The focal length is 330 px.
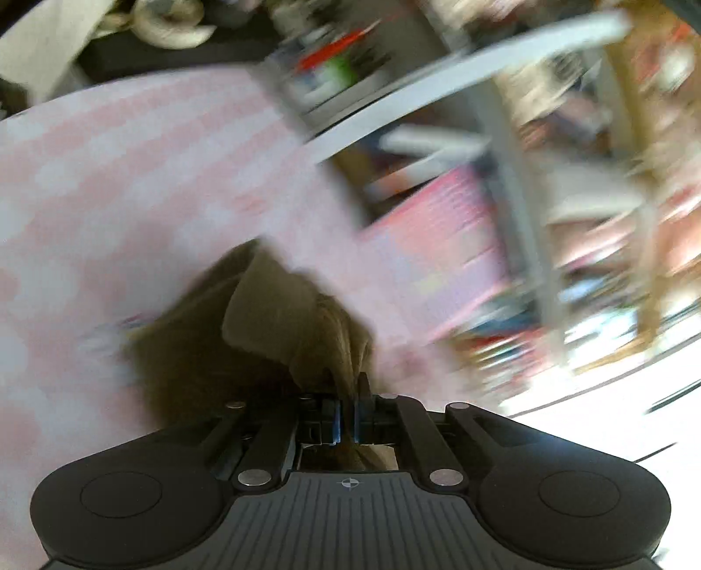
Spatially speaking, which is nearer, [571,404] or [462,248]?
[462,248]

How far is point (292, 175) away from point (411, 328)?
34.5 cm

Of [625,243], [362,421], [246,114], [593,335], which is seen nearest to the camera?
[362,421]

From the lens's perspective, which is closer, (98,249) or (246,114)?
(98,249)

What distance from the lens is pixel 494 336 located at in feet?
2.718

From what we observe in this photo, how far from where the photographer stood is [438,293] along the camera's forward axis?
64.3cm

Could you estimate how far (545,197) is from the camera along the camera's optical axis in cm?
49.5

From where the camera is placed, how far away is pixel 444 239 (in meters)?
0.585

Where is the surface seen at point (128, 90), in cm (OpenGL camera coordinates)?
(-19.3, 18.3, -18.9)

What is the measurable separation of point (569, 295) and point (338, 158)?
576mm

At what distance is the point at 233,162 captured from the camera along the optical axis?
0.984 feet

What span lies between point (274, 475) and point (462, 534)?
0.128 feet

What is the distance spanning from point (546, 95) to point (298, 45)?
0.472 meters

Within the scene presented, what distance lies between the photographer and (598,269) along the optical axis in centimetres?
58.7

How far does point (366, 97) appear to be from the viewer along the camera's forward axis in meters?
0.493

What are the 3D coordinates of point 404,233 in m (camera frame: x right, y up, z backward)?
(0.091, 0.118, -0.554)

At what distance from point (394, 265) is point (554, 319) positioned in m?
0.534

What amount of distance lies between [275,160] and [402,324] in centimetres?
34.1

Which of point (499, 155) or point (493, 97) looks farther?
point (499, 155)

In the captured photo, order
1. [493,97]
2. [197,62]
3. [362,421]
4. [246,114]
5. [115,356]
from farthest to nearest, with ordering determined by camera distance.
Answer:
[493,97] > [246,114] > [197,62] > [115,356] > [362,421]

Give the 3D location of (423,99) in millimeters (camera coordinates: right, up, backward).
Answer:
(110, 310, -424)

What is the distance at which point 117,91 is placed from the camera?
17.8 centimetres

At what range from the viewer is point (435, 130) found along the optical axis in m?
0.469
